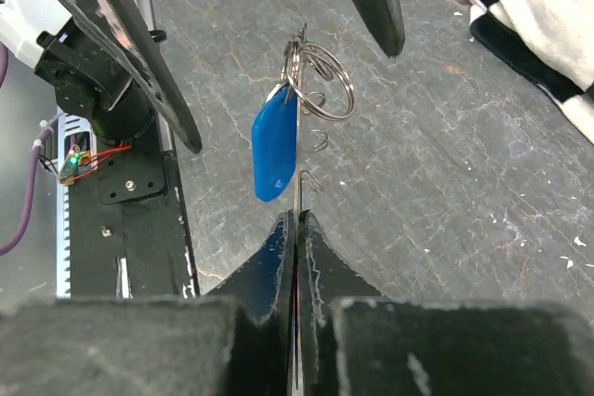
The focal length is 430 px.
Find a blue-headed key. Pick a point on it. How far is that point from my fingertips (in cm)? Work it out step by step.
Where the fingertips would meet: pixel (297, 221), depth ~ 15.0 cm
Blue-headed key: pixel (273, 129), depth ~ 12.8 cm
Forward = object depth - fingertip depth = 12.8 - 15.0 = -2.2 cm
Right of the fingertips ~ -0.7 cm
Down from the fingertips ~ -3.0 cm
Distance = sqrt(forward**2 + right**2 + down**2) = sqrt((-2.2)**2 + (-0.7)**2 + (-3.0)**2) = 3.8 cm
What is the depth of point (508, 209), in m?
0.416
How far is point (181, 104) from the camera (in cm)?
14.2
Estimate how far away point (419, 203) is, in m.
0.425
